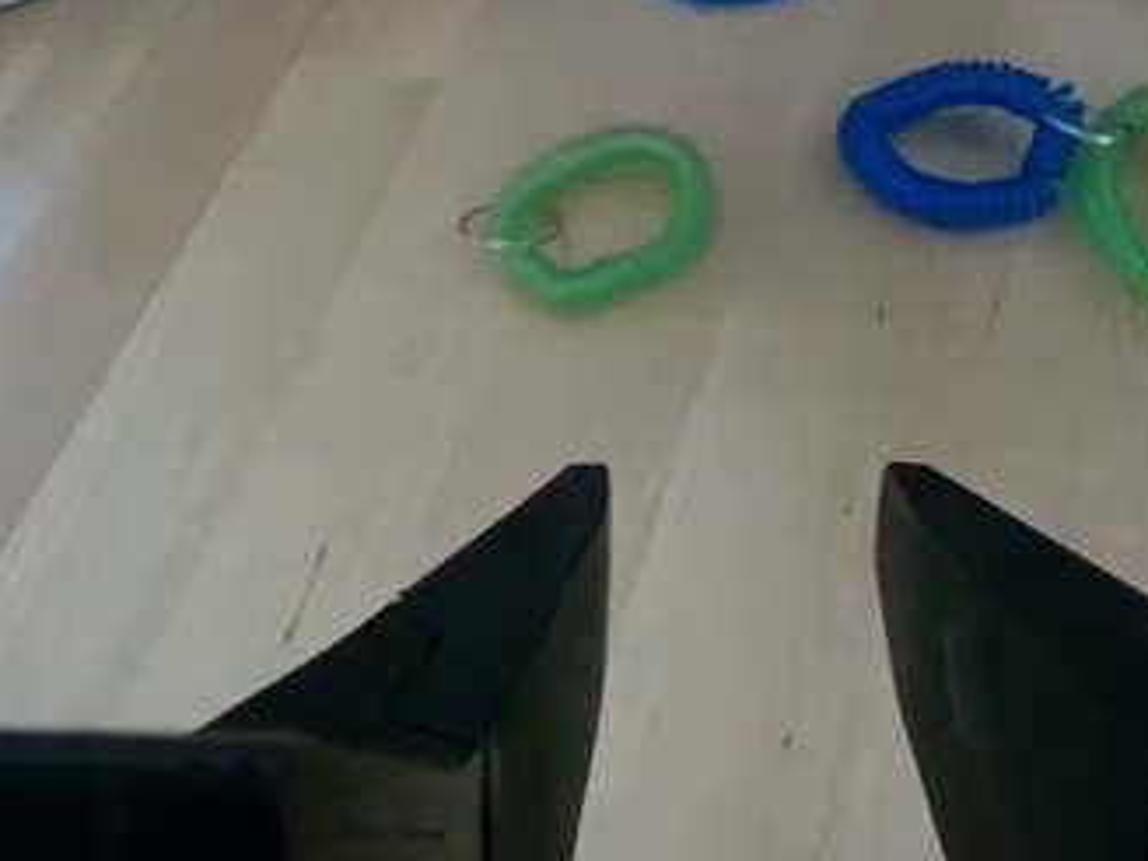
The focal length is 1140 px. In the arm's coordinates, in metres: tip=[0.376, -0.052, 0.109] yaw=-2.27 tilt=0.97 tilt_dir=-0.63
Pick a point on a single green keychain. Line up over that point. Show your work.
Single green keychain: at (596, 218)
Spot straight below the gripper: (749, 801)
Offset right in the picture ≈ -0.029 m
Offset up in the picture ≈ 0.134 m
Picture right, in the arm's axes = (cos(yaw), sin(yaw)) = (cos(-2.27), sin(-2.27)) = (-0.644, -0.765)
Picture up, in the arm's axes = (-sin(yaw), cos(yaw)) = (0.765, -0.644)
Move = offset right × picture right + offset up × picture up = -0.029 × (-0.644, -0.765) + 0.134 × (0.765, -0.644) = (0.121, -0.064) m
New position = tip + move = (0.376, -0.052) + (0.121, -0.064) = (0.497, -0.116) m
Distance to move = √(0.121² + (-0.064)²) = 0.137 m
Lined up to begin with (within 0.02 m)? 0.137 ≥ 0.02, so no
